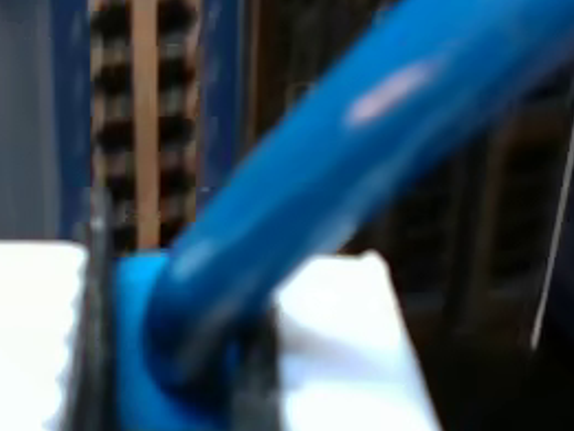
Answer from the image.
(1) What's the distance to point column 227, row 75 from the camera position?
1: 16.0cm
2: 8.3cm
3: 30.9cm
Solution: 3
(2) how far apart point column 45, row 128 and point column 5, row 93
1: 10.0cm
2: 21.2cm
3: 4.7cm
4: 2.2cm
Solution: 3
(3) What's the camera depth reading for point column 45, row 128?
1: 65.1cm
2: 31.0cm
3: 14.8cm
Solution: 2
